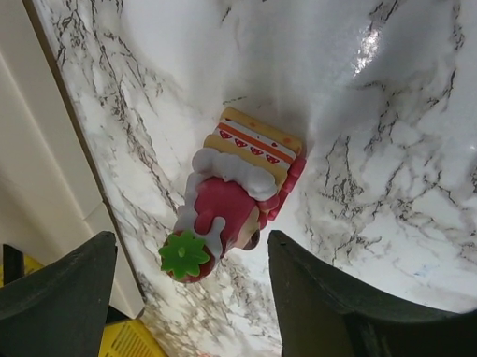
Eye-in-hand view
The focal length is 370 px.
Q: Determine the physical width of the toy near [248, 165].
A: 3.8 cm
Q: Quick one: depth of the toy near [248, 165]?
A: 14.2 cm
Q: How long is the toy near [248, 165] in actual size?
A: 7.3 cm
